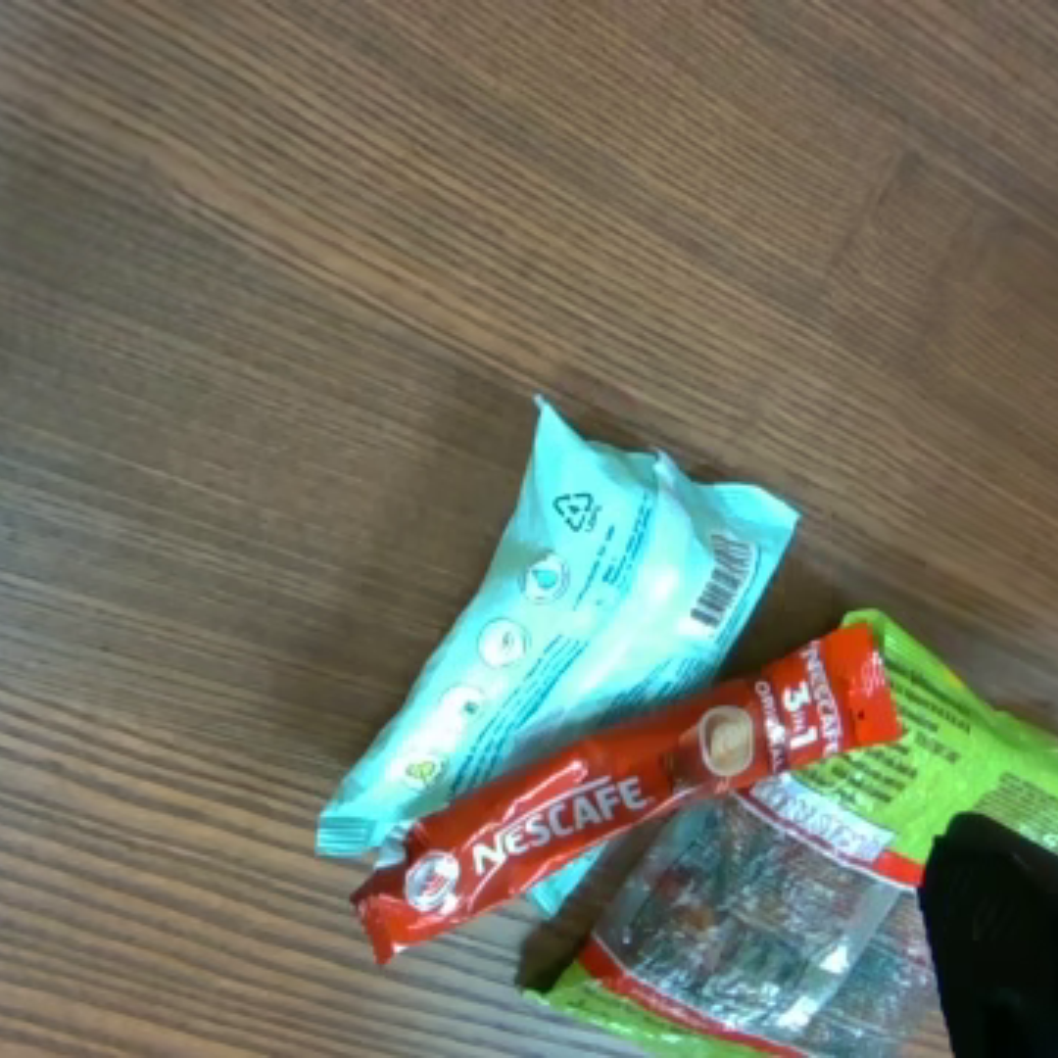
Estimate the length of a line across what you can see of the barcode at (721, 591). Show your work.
Physical size ≈ 2.3 cm
Edge pixels: (711, 630), (735, 542)
Size in the image = √((735 − 711)² + (630 − 542)²) = 91 px
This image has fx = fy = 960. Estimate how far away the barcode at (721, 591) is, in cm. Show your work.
Depth = focal length × physical size / size in the image = 960 × 2.3 / 91 = 24.3 cm
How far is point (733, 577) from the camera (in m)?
0.241
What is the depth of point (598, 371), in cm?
24.5
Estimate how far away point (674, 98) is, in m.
0.229
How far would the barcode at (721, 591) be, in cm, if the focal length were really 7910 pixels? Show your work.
Depth = focal length × physical size / size in the image = 7910 × 2.3 / 91 = 199.9 cm
